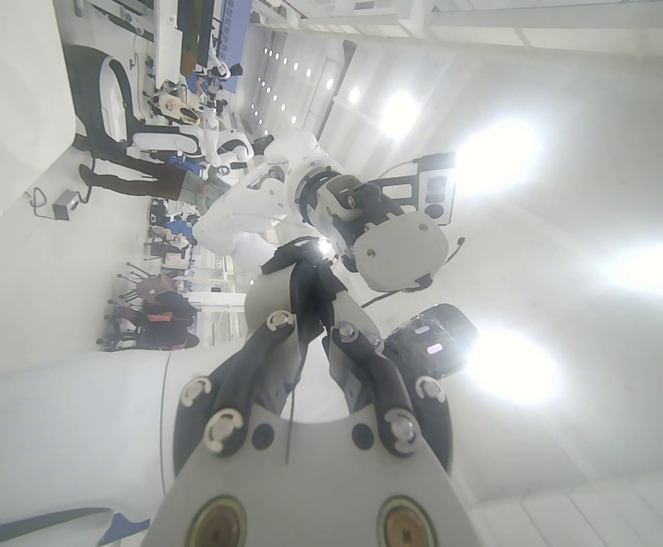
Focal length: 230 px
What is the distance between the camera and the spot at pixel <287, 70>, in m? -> 7.72 meters
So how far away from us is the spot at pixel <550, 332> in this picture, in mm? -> 4046 millimeters
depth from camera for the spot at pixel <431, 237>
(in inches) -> 6 inches
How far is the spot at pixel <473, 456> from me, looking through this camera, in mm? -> 4681 millimeters
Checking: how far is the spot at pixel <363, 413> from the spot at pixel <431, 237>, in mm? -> 120 millimeters
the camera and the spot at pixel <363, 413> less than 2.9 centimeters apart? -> no
